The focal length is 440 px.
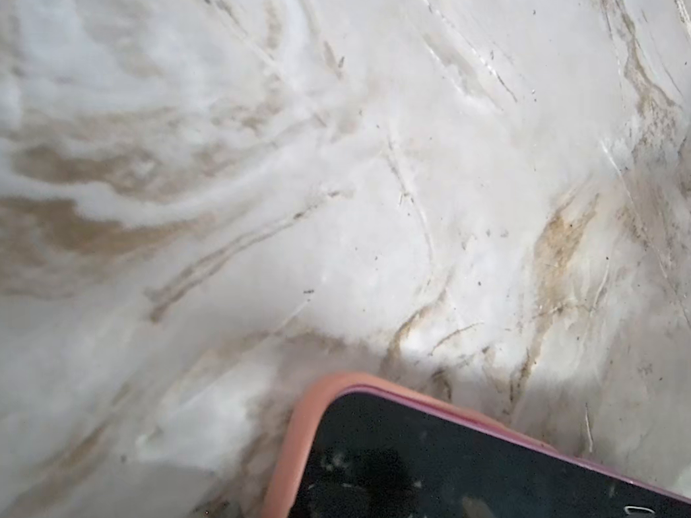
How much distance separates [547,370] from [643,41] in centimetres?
17.5

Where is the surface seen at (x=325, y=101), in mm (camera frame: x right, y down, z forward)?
(-5, -38, 117)

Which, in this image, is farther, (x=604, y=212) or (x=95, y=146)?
(x=604, y=212)

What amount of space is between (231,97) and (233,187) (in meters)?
0.019

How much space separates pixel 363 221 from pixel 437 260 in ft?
0.096

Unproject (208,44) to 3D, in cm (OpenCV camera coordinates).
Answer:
(-3.0, -4.4, 10.1)

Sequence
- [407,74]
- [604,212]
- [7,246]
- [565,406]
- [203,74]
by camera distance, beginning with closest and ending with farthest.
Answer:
[7,246]
[203,74]
[407,74]
[565,406]
[604,212]

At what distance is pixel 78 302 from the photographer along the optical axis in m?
0.084

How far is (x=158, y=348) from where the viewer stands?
0.091 metres

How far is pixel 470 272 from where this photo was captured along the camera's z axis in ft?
0.475

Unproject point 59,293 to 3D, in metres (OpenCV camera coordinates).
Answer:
(-0.052, 0.006, 0.082)

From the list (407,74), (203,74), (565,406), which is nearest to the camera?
(203,74)

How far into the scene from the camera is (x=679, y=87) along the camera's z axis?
0.832 ft

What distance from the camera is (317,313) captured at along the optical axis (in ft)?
0.366

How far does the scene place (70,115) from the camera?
0.085 m

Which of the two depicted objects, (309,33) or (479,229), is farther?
(479,229)

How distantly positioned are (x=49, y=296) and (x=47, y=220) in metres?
0.013

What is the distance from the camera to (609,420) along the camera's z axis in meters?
0.189

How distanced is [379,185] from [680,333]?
0.215 m

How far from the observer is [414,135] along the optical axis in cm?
13.5

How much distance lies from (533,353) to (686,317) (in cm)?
14.7

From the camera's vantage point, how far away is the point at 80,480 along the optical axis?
82 millimetres

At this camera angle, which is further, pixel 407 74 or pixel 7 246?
pixel 407 74
